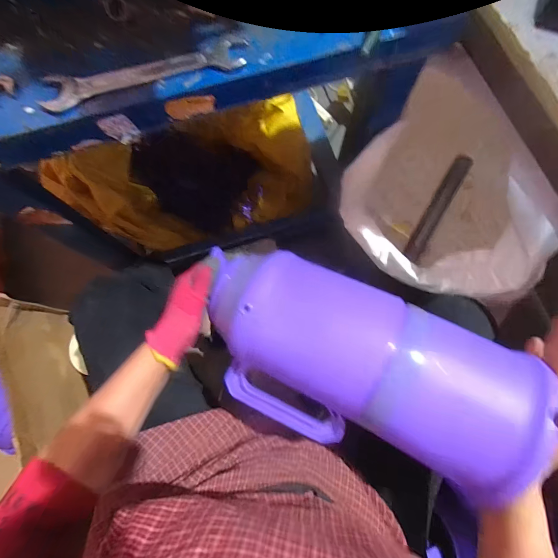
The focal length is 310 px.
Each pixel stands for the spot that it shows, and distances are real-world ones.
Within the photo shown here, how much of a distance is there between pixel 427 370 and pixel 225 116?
760mm

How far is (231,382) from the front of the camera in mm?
398

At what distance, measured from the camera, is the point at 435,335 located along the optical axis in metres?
0.315

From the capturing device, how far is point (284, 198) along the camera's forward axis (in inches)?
34.30

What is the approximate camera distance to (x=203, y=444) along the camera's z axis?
0.436 meters

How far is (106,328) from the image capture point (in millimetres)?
421

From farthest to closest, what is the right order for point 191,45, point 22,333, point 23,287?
point 23,287, point 22,333, point 191,45

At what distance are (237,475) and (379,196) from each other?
1.674 feet

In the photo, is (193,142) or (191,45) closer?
(191,45)

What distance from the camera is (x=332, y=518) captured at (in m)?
0.289

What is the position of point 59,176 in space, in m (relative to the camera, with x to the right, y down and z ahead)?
(-0.424, -0.198, 0.600)

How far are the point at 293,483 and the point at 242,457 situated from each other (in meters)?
0.072

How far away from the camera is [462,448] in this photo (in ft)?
0.958

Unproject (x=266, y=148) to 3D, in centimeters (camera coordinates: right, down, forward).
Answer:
(-3.2, -33.8, 80.3)

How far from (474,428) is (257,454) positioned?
25.7 centimetres

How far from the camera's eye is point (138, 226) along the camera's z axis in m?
0.678

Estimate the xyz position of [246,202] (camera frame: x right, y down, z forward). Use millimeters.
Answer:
(-99, -228, 930)

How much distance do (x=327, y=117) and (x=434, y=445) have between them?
1.046 metres

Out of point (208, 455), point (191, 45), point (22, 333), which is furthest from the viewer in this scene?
point (22, 333)

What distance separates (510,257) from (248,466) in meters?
0.492

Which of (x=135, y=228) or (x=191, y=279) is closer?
(x=191, y=279)

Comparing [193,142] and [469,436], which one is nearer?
[469,436]

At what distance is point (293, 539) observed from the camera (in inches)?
8.85
